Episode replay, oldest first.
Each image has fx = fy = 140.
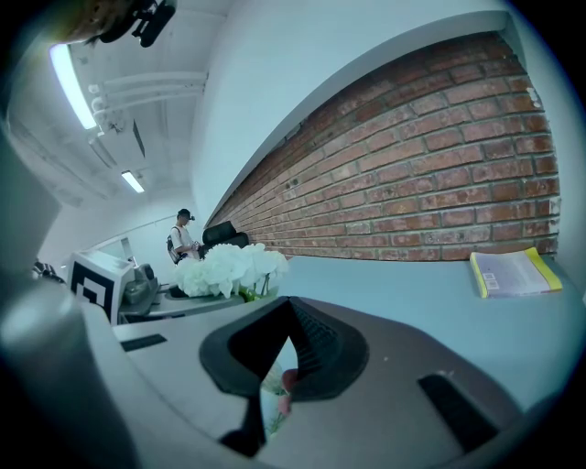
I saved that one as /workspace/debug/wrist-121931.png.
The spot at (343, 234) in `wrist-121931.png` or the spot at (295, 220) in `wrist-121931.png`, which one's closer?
spot at (343, 234) in `wrist-121931.png`
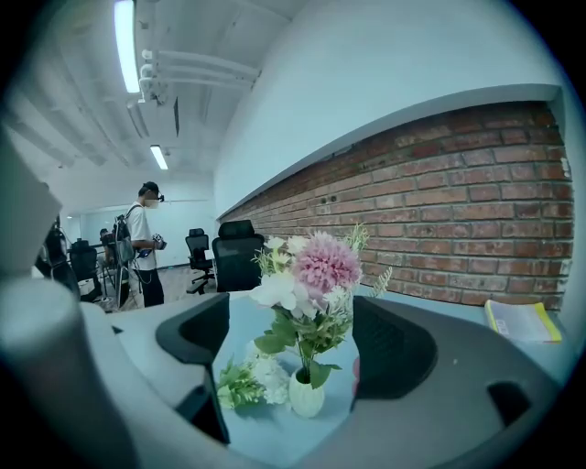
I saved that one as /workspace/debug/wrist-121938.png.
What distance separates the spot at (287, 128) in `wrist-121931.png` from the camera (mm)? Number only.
549
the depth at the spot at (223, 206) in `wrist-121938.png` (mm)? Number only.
2617
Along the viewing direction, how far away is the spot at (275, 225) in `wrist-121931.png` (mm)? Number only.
1023
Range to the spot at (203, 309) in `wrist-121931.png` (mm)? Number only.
107
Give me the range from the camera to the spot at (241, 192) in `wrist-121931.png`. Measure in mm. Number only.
1295
